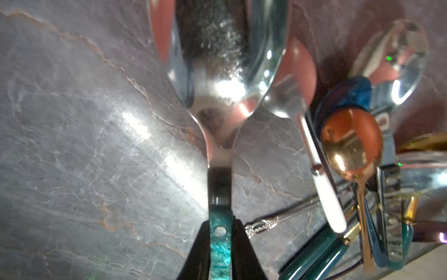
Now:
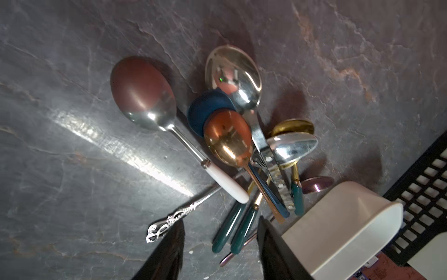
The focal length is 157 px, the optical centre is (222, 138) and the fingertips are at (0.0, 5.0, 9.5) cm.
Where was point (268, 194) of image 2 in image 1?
[368, 229]
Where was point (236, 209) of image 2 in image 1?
[322, 238]
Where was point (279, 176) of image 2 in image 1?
[397, 208]
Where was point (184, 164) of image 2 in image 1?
[283, 167]
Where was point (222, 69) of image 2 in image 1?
[401, 46]
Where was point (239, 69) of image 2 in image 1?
[416, 56]
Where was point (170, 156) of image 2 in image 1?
[272, 153]
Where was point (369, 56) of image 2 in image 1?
out of view
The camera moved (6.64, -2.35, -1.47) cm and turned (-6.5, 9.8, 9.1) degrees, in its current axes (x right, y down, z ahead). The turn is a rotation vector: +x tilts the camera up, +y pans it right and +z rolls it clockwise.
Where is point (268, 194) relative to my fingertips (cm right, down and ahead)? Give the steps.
Same point in image 1: (368, 229)
Lens distortion: small
With the camera's turn undone = (368, 229) rotated by (6.5, -9.8, -9.1) degrees = (328, 179)
Parallax in x = 328 − 268 = 60 px
Pixels from centre = 328 − 222 = 106 px
Depth = (focal length × move right − pixels from centre × move ahead) ÷ parallax = (157 × 6.64 − 106 × (-1.47)) ÷ 60 = (1042.48 − (-155.82)) ÷ 60 = 1198.3 ÷ 60 = 20.0 cm
Right of the camera ≈ 5.9 cm
Down from the camera ≈ 6.7 cm
Offset = (right, down, depth) − fingertips = (5.9, 6.7, 20.0) − (0.0, 5.0, 9.5) = (5.9, 1.7, 10.5) cm
If I closed now, would that point be between the fingertips? no
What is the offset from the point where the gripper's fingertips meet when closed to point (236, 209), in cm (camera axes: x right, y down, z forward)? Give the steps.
Same point in image 1: (322, 238)
Lens distortion: small
With the camera's turn undone = (322, 238) rotated by (6.5, -9.8, -9.1) degrees = (294, 195)
Parallax in x = 294 − 236 = 58 px
Pixels from centre = 294 − 222 = 72 px
Depth = (focal length × move right − pixels from centre × move ahead) ÷ parallax = (157 × 6.64 − 72 × (-1.47)) ÷ 58 = (1042.48 − (-105.84)) ÷ 58 = 1148.32 ÷ 58 = 19.8 cm
Right of the camera ≈ 1.8 cm
Down from the camera ≈ 8.4 cm
Offset = (right, down, depth) − fingertips = (1.8, 8.4, 19.8) − (0.0, 5.0, 9.5) = (1.8, 3.4, 10.3) cm
If I closed now, would that point be between the fingertips? no
